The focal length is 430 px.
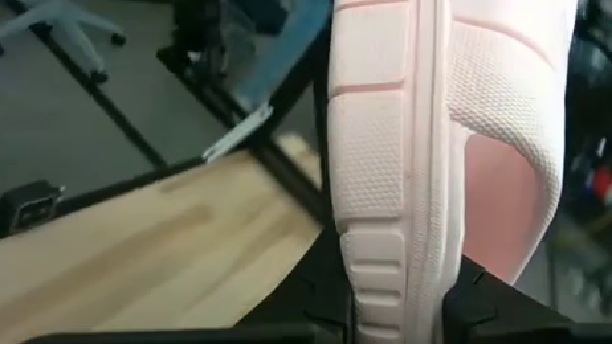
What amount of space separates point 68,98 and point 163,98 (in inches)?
18.25

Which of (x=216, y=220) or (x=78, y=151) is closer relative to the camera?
(x=216, y=220)

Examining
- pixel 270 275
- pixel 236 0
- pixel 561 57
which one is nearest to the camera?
pixel 561 57

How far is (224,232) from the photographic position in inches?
27.14

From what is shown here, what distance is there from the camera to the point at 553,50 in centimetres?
8.4

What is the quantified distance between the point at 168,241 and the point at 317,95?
359 millimetres

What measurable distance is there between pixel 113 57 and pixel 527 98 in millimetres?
2413

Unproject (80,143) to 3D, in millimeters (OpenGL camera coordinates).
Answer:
(-865, 111, -1730)

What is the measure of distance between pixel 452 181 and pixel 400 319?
25 mm

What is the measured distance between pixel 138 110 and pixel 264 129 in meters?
1.390

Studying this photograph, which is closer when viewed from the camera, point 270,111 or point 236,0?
point 270,111

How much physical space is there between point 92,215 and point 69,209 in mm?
28

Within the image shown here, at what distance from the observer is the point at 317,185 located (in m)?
0.927

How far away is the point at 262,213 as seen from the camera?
0.776 metres

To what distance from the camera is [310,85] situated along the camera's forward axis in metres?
0.786

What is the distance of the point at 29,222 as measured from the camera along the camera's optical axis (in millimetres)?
504

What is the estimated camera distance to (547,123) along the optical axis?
79mm

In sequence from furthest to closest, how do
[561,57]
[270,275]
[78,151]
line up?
[78,151] > [270,275] > [561,57]

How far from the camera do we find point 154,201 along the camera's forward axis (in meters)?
0.650

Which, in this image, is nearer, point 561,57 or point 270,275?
point 561,57

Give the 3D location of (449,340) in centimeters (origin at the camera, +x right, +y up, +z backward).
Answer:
(2.3, -2.7, -6.7)

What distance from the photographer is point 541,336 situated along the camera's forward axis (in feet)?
0.140

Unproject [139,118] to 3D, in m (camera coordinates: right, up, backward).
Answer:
(-0.747, 0.245, -2.014)
